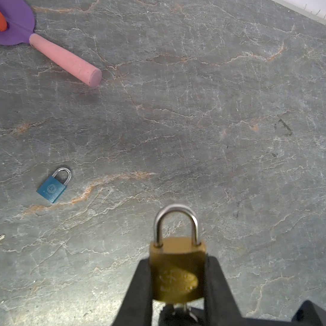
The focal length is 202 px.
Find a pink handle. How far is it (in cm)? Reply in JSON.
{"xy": [66, 57], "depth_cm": 26.8}
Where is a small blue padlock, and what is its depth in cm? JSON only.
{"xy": [53, 186], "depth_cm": 25.7}
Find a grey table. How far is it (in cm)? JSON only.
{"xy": [193, 104], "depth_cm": 35.7}
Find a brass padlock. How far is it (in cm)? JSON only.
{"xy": [176, 269], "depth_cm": 8.3}
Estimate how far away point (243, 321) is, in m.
0.060
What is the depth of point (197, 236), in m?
0.089
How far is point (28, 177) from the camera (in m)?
0.258
